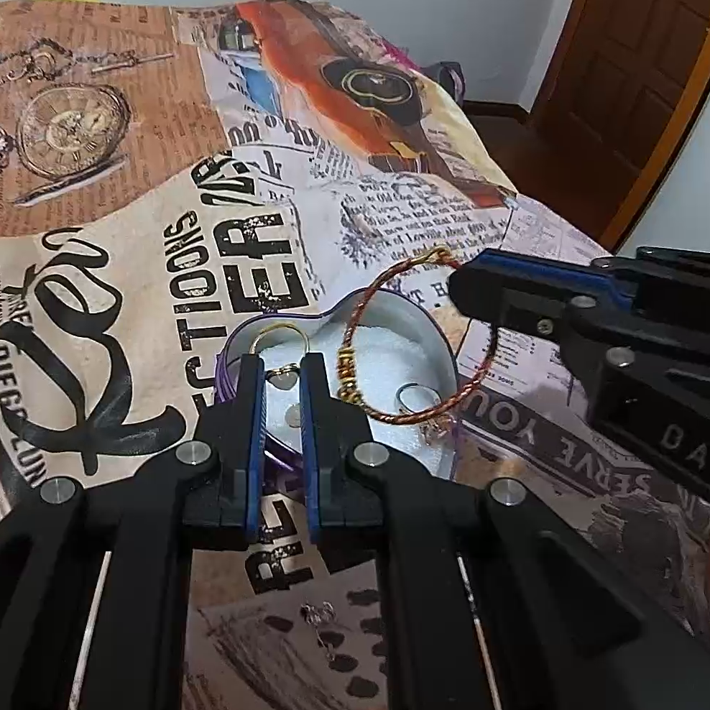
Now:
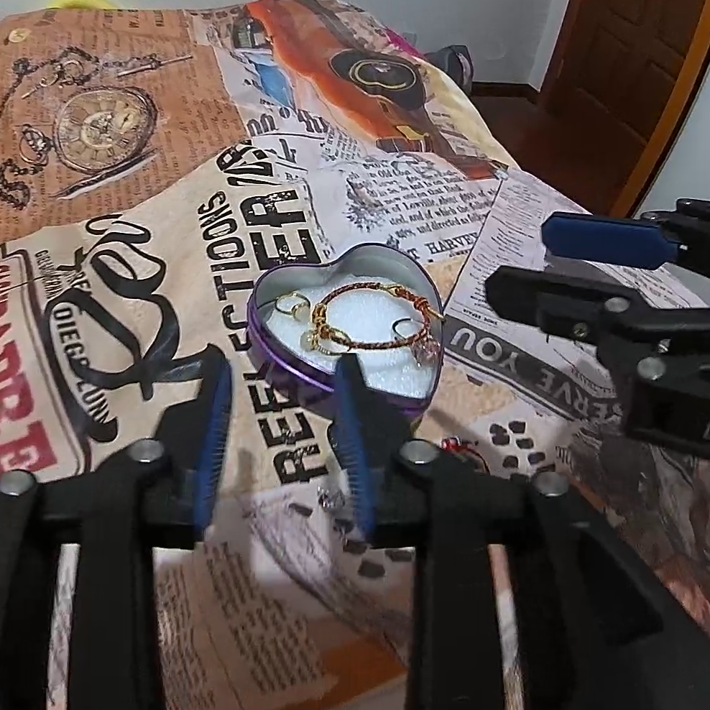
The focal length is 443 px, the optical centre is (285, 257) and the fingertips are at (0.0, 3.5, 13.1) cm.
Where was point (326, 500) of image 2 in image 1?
[310, 614]
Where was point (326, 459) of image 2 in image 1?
[310, 559]
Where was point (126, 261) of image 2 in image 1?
[77, 290]
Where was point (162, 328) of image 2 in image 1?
[112, 381]
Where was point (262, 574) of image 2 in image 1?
[231, 696]
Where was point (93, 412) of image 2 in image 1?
[29, 476]
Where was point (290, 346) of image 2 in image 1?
[271, 420]
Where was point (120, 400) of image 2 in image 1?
[60, 468]
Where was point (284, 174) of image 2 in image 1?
[268, 193]
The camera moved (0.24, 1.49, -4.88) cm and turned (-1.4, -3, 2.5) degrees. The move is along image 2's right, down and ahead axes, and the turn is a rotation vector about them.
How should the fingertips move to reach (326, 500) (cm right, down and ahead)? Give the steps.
In image 1: (310, 614)
Lens distortion: too large to triangulate
Depth ≈ 16.7 cm
Right of the camera ≈ 1.8 cm
Down from the camera ≈ 10.3 cm
From the fingertips = (right, down, depth) − fingertips = (1.8, 10.3, 16.7) − (0.0, 3.5, 13.1) = (1.8, 6.8, 3.6) cm
Would closing now pinch that exact spot? no
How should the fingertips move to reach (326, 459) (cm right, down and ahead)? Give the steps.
In image 1: (310, 559)
Lens distortion: too large to triangulate
Depth ≈ 18.2 cm
Right of the camera ≈ 1.8 cm
Down from the camera ≈ 9.0 cm
From the fingertips = (right, down, depth) − fingertips = (1.8, 9.0, 18.2) − (0.0, 3.5, 13.1) = (1.8, 5.5, 5.1) cm
Would closing now pinch that exact spot? no
